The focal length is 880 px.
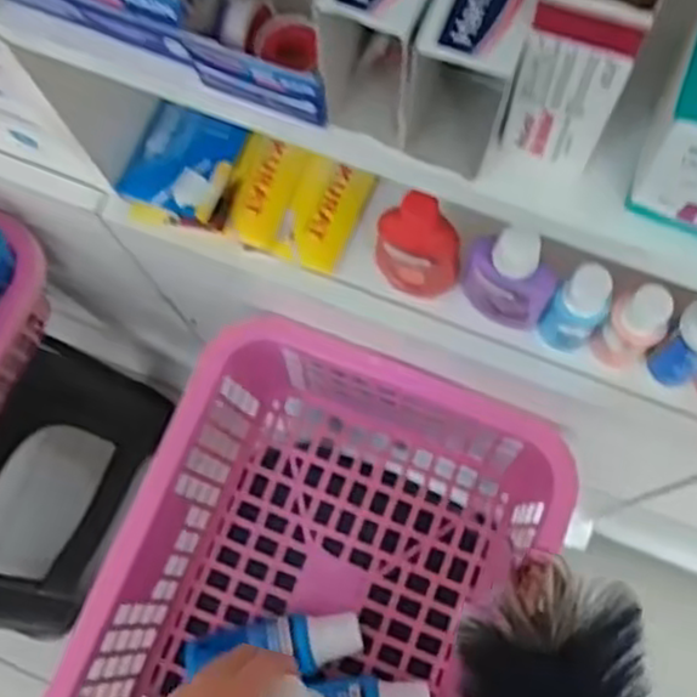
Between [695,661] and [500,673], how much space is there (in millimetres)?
866

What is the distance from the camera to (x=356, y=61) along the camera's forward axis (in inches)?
16.64

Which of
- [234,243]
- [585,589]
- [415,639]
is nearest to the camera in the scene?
[585,589]

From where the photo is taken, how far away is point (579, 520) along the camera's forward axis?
1.173 metres

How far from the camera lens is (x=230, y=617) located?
2.610 ft

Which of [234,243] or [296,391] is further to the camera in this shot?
[296,391]

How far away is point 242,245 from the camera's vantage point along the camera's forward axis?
63.7 centimetres

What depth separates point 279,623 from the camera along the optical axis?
76.7 cm

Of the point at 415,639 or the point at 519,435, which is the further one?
the point at 415,639

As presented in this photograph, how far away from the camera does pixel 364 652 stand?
0.776 meters

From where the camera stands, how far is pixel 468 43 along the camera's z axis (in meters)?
0.332

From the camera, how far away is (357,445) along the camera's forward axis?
82.9cm

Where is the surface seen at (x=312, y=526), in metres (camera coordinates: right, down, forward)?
(-0.032, 0.162, 0.810)

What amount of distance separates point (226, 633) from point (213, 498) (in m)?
0.119

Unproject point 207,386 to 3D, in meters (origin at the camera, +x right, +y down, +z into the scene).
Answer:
(-0.112, 0.030, 0.708)

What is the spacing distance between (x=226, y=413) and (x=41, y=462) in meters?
0.626

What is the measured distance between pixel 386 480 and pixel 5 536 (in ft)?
2.400

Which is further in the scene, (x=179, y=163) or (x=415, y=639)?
(x=415, y=639)

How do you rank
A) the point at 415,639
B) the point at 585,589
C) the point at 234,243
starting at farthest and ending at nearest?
the point at 415,639 → the point at 234,243 → the point at 585,589

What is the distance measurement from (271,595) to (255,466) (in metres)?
0.116

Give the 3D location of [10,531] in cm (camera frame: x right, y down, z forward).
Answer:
(-49.0, 26.5, 130.1)

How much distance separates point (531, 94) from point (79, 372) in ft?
2.370

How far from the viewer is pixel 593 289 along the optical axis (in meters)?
0.527
